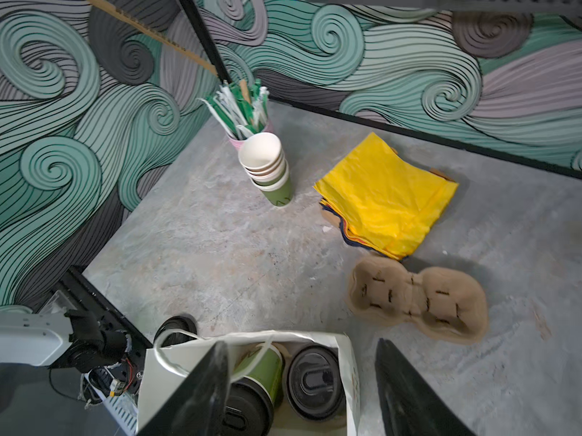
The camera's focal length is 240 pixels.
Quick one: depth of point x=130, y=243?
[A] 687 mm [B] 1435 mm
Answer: [A] 687 mm
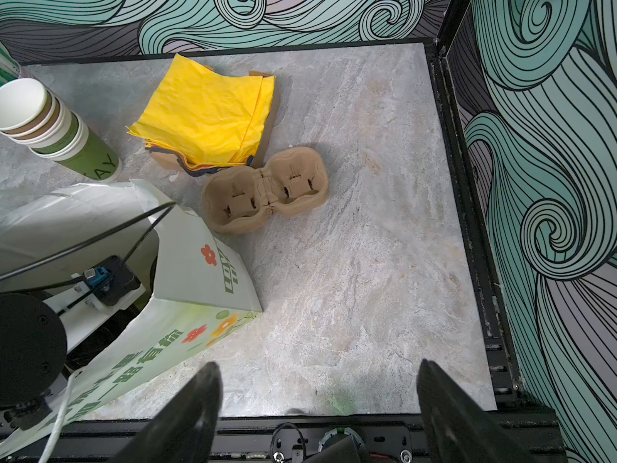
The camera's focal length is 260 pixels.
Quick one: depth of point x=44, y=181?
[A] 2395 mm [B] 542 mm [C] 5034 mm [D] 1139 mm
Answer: [B] 542 mm
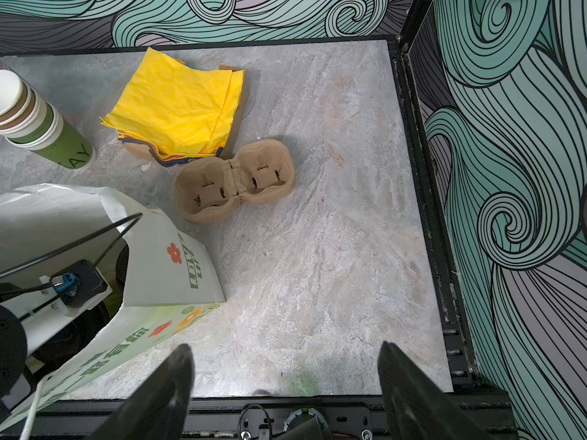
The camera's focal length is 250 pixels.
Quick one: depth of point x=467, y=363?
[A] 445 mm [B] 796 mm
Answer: [A] 445 mm
